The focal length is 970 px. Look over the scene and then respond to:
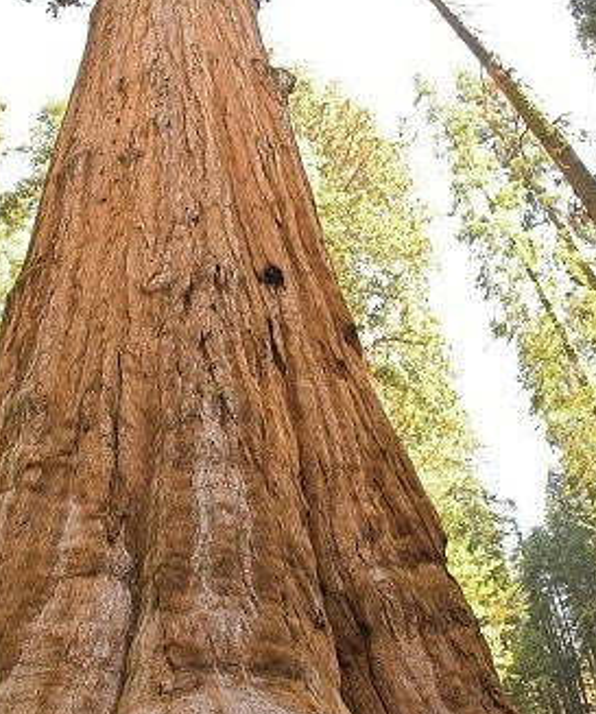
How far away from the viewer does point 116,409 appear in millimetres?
4997

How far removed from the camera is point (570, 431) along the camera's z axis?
734 inches

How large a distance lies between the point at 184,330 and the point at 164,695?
2079 mm

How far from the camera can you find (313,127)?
20.3 m

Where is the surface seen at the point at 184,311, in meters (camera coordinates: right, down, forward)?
(-0.64, -0.26, 5.38)

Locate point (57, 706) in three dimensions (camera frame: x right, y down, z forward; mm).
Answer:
(-974, 1415, 3889)

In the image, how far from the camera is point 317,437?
5.33 m

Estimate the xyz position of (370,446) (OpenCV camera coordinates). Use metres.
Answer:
(0.39, 0.49, 5.48)

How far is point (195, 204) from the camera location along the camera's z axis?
19.8ft

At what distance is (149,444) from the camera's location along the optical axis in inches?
194

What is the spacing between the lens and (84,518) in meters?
4.58

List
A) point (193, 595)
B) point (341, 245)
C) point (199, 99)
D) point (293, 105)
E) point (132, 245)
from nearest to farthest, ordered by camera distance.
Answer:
point (193, 595), point (132, 245), point (199, 99), point (341, 245), point (293, 105)

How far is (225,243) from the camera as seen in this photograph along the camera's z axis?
584 cm

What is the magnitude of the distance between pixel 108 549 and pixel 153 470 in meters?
0.48

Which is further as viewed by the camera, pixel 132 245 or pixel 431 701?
pixel 132 245

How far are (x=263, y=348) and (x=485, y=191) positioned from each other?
46.7 feet

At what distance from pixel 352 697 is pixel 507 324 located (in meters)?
15.2

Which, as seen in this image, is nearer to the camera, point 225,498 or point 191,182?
point 225,498

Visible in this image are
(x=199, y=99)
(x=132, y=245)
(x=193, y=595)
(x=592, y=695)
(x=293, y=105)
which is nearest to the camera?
(x=193, y=595)

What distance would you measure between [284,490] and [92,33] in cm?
512

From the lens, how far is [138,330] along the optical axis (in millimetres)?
5360

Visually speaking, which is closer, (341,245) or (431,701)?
(431,701)

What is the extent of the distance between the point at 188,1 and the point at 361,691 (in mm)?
5757
